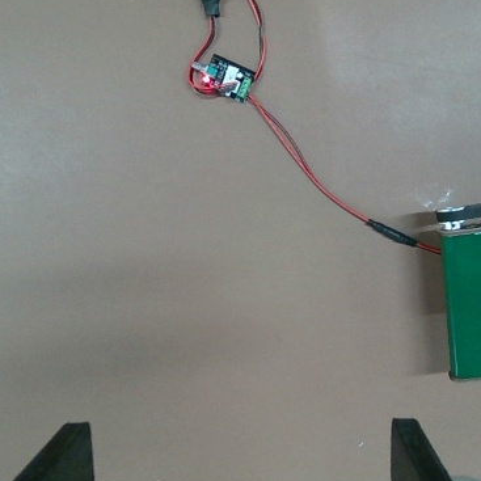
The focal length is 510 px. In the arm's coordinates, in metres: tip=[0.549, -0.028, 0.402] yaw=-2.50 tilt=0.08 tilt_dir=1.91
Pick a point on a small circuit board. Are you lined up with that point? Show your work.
Small circuit board: pixel (222, 77)
Spot straight below the gripper: (276, 236)
Gap right in the image ≈ -0.054 m
Gap up in the image ≈ 0.171 m
Image right, in the arm's axes = (cos(yaw), sin(yaw)) = (cos(-2.50), sin(-2.50)) = (-0.801, -0.598)
Image up, in the arm's axes = (-sin(yaw), cos(yaw)) = (0.598, -0.801)
Move = gap right · image right + gap up · image up = -0.054 · (-0.801, -0.598) + 0.171 · (0.598, -0.801) = (0.146, -0.105) m
Goal = tip + move = (0.549, -0.028) + (0.146, -0.105) = (0.695, -0.133) m
Length of the move = √(0.146² + (-0.105)²) = 0.180 m
Lined up (within 0.02 m)? 0.180 ≥ 0.02, so no
